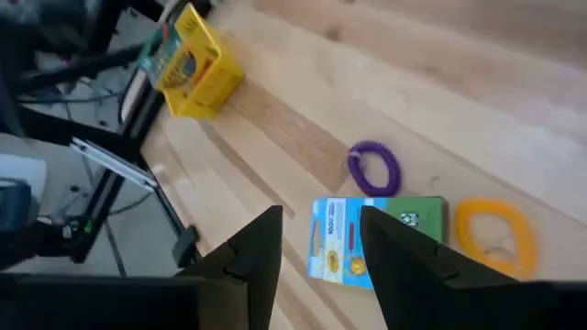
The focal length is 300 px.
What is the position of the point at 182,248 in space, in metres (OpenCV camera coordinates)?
(-0.157, 0.116, 0.416)

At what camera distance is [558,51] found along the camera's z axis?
20.9 centimetres

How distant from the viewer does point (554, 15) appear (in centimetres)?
21.5

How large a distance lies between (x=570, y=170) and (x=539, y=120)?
1.54 inches

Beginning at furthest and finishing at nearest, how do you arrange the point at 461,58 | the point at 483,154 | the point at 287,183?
the point at 287,183
the point at 461,58
the point at 483,154

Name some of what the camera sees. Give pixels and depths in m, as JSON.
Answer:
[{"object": "packet", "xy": [341, 240], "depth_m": 0.253}]

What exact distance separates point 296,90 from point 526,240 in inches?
10.28

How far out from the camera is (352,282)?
239 millimetres

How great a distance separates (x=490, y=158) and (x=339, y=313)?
18.2 centimetres

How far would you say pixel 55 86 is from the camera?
1.447 ft

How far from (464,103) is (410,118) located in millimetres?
44

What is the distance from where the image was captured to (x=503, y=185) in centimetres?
21.3

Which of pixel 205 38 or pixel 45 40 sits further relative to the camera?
pixel 205 38

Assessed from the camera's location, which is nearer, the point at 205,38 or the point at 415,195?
the point at 415,195

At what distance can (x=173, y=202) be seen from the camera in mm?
469

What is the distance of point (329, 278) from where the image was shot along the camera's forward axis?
0.253 metres

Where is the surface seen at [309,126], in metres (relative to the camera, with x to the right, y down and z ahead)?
(0.018, -0.044, 0.333)

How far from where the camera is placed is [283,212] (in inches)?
13.04
